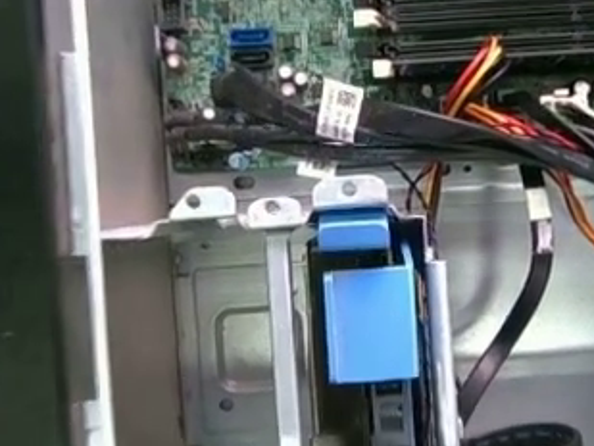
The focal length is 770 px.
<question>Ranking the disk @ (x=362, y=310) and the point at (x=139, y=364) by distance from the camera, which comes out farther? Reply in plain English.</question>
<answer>In terms of distance to the camera, between the disk @ (x=362, y=310) and the point at (x=139, y=364) the larger belongs to the point at (x=139, y=364).</answer>
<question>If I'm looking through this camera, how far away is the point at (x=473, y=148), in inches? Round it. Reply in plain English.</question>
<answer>The distance from the camera to the point at (x=473, y=148) is 10 in.</answer>
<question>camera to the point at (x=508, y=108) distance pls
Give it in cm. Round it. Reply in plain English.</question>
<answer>The point at (x=508, y=108) lies at roughly 29 cm from the camera.</answer>
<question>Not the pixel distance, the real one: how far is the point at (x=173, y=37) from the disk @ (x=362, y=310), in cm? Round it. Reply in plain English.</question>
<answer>From the point at (x=173, y=37) to the disk @ (x=362, y=310) it is 18 cm.</answer>
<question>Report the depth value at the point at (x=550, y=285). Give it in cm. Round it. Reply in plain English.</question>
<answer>The point at (x=550, y=285) lies at roughly 33 cm from the camera.</answer>
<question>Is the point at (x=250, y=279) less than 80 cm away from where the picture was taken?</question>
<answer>yes</answer>
